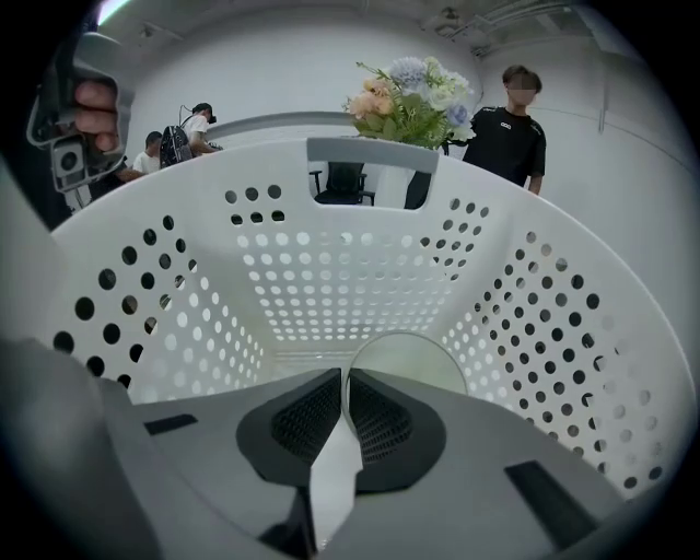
Along the camera's optical axis, how much farther is the spot at column 407, row 140 than the spot at column 477, row 175 (millimeters)? Tell me briefly.
=> It's 146 mm deeper.
From this vantage point, how far off is the spot at column 475, row 185 (millimeters)? Tell me briefly.
=> It's about 105 mm away.
Camera distance of the spot at column 371, row 166 (millimeters)? Tell me briefly.
=> Maybe 2075 mm.
Quick one: depth of the spot at column 392, row 197 (millimeters)? Tell me briefly.
=> Maybe 349 mm.
